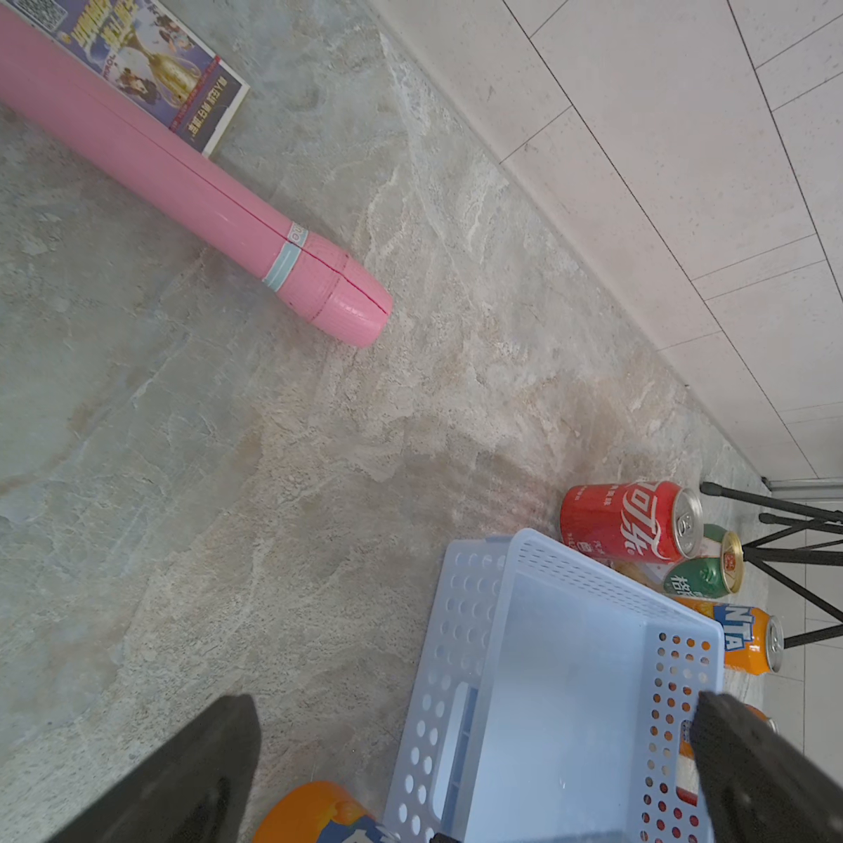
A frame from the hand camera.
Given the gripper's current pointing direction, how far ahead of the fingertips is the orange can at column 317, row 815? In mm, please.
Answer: 73mm
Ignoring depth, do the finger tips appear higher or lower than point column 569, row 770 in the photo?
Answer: Higher
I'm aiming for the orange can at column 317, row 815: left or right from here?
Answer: Left
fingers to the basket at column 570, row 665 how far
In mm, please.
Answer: 369mm
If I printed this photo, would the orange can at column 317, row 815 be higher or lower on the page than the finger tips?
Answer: Lower
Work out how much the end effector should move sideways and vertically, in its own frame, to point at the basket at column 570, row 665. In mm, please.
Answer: Right 84mm; down 274mm
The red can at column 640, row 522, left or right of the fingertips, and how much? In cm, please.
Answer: Right 12.9cm
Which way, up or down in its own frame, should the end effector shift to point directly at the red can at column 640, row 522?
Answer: Down
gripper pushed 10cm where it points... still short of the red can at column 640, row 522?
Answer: Yes
